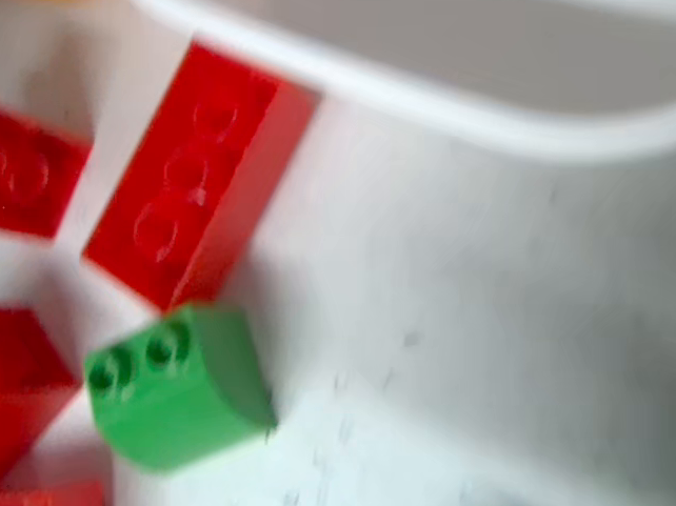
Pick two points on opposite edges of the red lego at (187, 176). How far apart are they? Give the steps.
Actual size: about 3.7 cm
Opposite edges: (136, 151), (260, 214)
Size in the image = sqrt((260 - 136)^2 + (214 - 151)^2) = 139 px
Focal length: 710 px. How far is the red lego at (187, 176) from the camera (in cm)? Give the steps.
Distance = focal length * actual size / size in the image = 710 * 3.7 / 139 = 18.9 cm
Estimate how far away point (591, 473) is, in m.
0.164
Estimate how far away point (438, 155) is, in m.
0.191
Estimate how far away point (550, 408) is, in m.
0.170
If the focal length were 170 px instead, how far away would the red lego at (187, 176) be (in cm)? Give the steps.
Distance = focal length * actual size / size in the image = 170 * 3.7 / 139 = 4.5 cm
